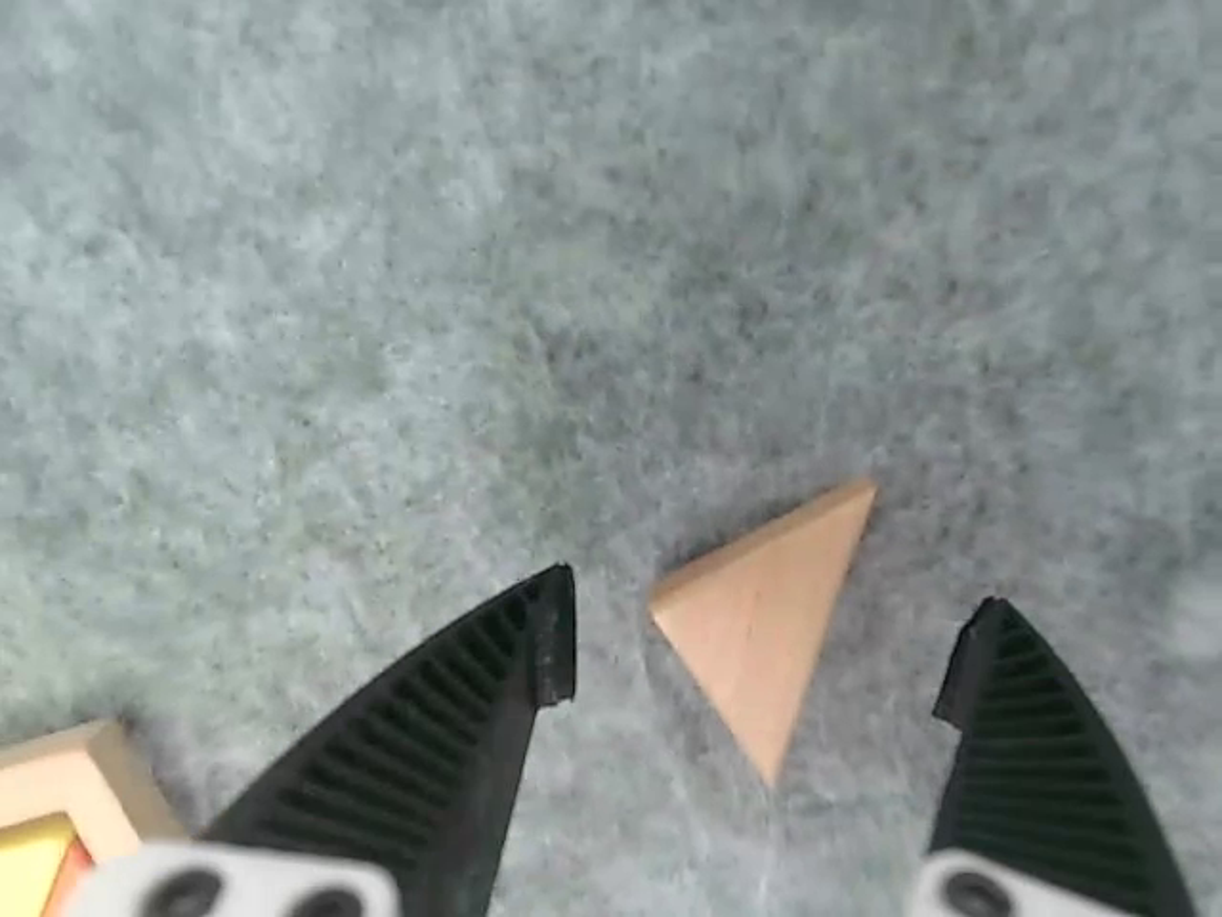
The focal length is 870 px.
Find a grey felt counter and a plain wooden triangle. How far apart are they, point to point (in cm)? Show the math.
Grey felt counter: at (384, 230), depth ≈ 11.7 cm
Plain wooden triangle: at (764, 619), depth ≈ 12.4 cm
Difference in the image plane ≈ 7.5 cm
Depth difference = 12.4 − 11.7 = 0.7 cm
Straight-line distance = √(difference in the image plane² + depth difference²) = √(7.5² + 0.7²) = 7.5 cm
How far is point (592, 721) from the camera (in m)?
0.136
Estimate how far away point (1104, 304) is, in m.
0.112
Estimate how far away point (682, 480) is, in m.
0.123
